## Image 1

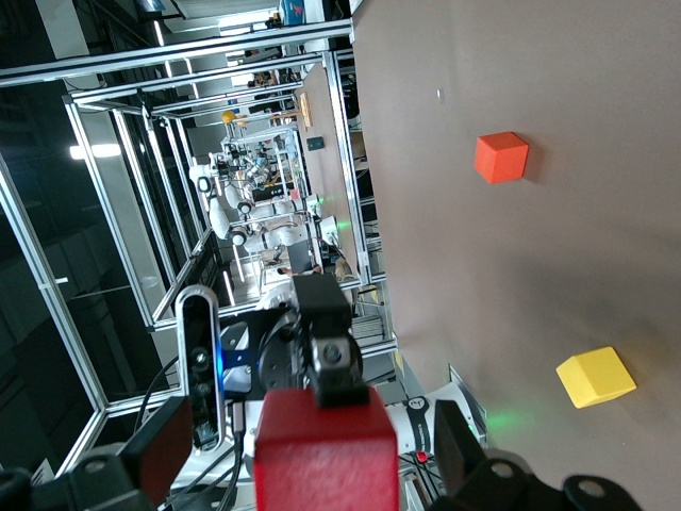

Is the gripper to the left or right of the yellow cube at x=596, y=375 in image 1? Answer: left
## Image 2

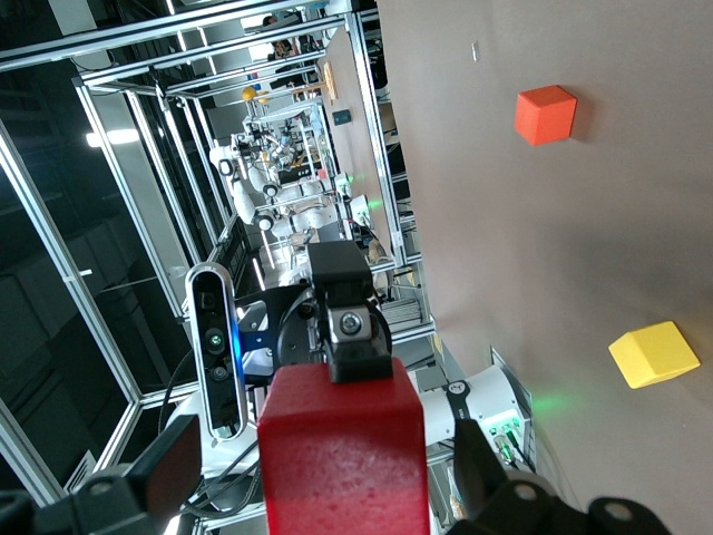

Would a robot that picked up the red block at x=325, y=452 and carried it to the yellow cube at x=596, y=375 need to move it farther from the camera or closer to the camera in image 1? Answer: farther
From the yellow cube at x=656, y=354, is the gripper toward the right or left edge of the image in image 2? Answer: left
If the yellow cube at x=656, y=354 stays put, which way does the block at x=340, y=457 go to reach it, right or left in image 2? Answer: right
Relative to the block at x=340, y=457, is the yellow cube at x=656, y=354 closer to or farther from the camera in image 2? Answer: farther
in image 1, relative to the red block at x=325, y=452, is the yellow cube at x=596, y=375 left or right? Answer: right
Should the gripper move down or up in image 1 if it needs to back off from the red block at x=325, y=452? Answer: up
